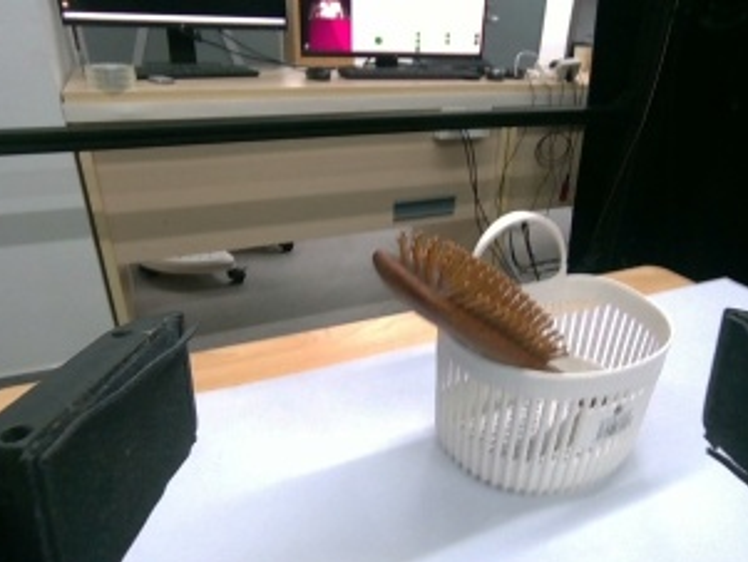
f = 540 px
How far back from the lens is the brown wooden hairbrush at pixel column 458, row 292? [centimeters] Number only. 27.6
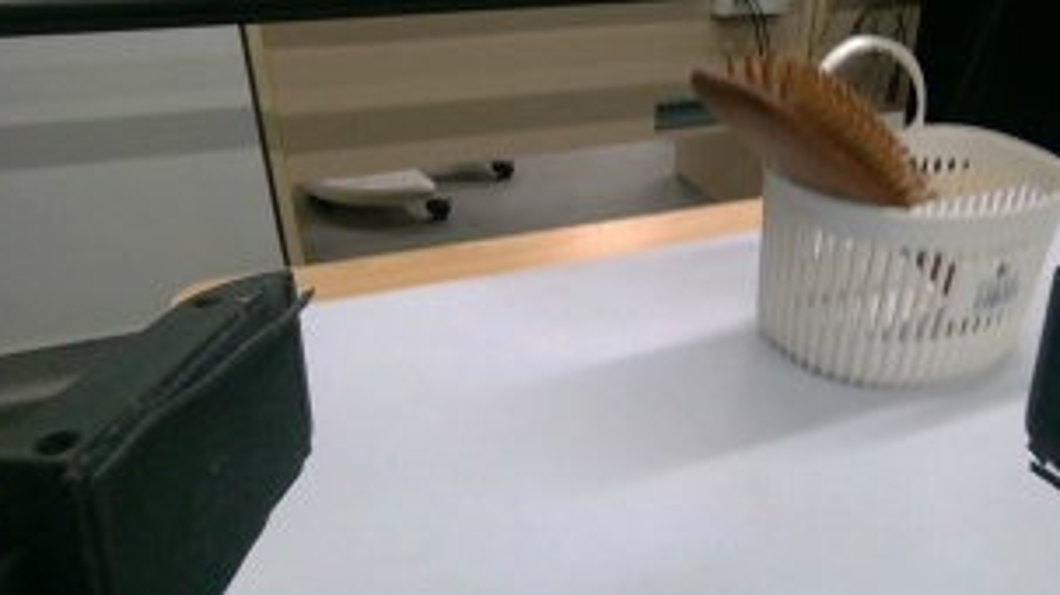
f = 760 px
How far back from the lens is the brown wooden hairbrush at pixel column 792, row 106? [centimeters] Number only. 31.4
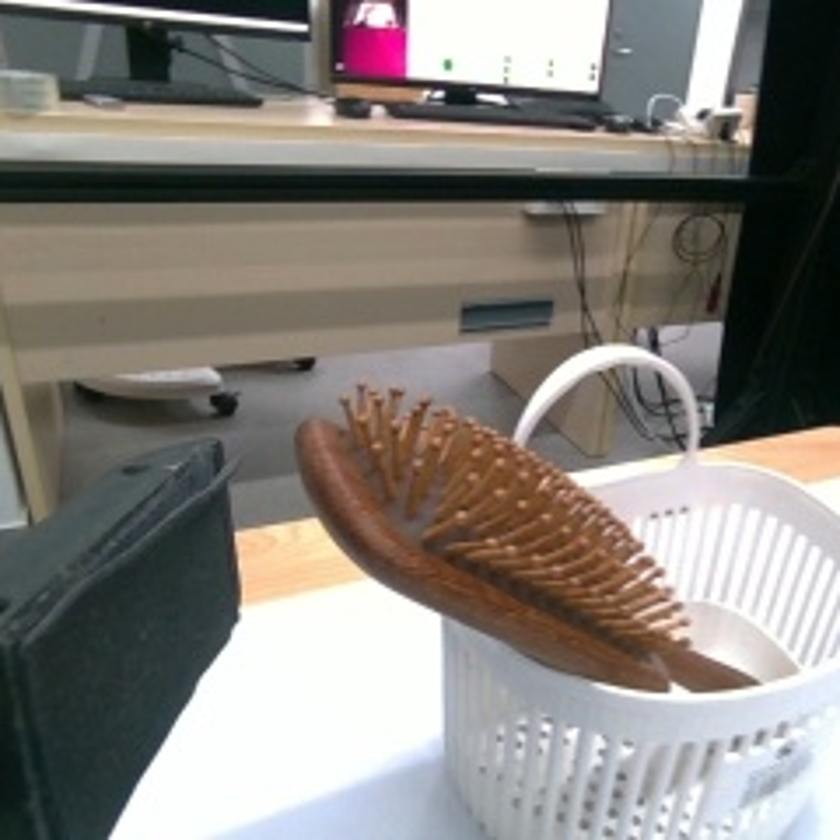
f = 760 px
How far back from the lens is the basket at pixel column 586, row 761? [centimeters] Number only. 21.8
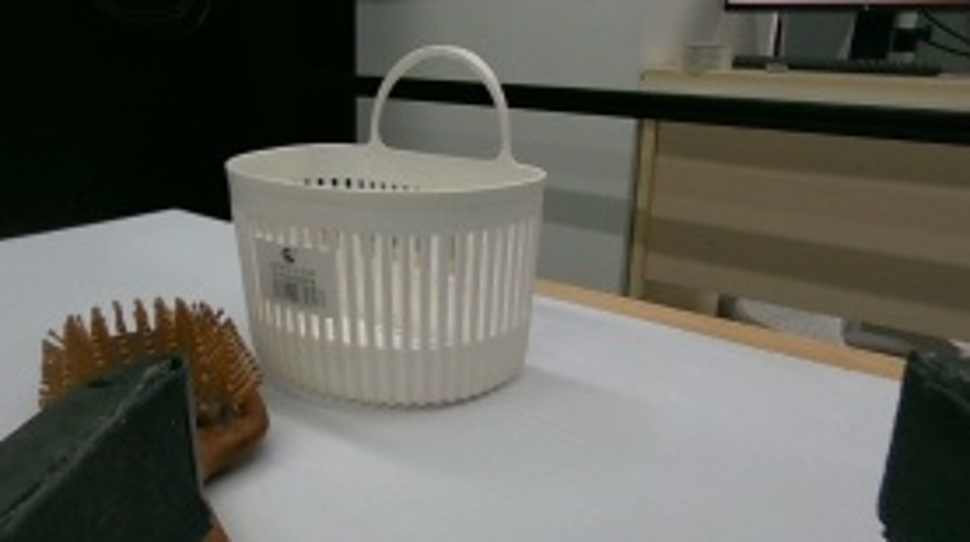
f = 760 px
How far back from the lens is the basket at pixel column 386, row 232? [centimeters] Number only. 31.5
